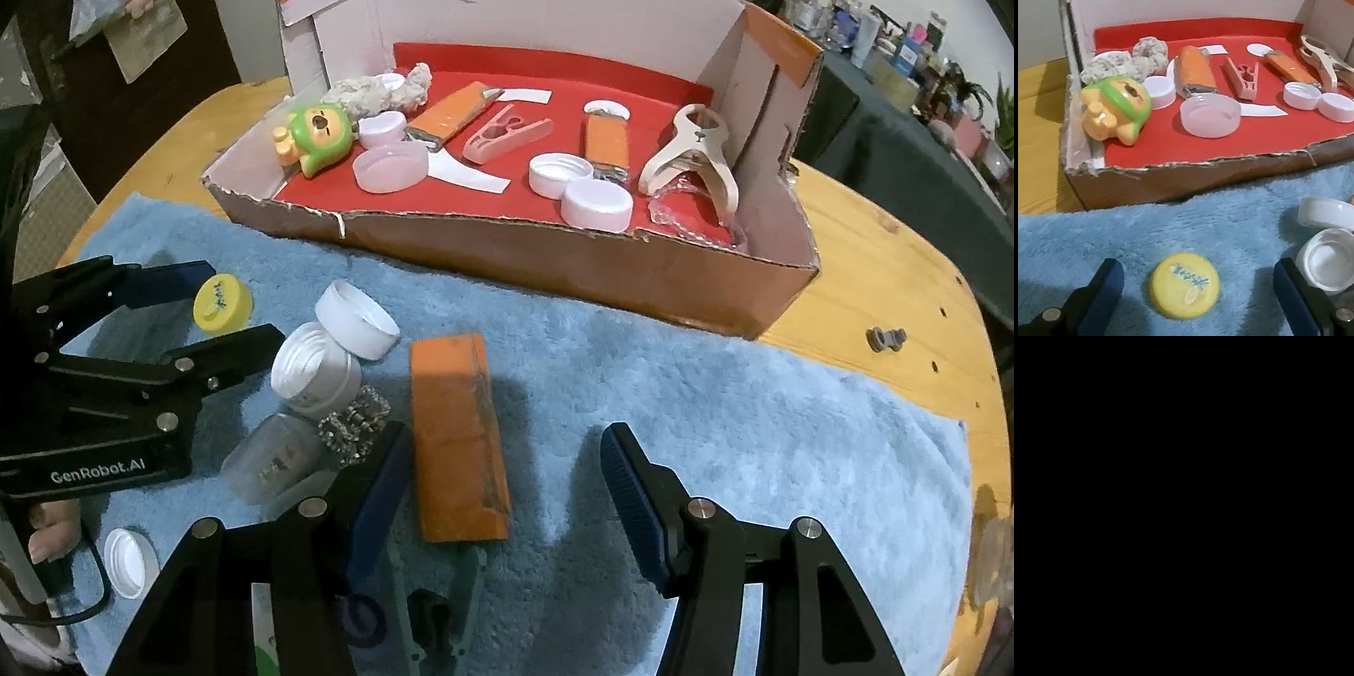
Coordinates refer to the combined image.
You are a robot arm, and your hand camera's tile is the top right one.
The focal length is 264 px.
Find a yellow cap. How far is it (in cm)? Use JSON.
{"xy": [1184, 292], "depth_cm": 9.9}
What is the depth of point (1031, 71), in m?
0.227
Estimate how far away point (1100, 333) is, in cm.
7.7
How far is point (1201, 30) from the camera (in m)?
0.242
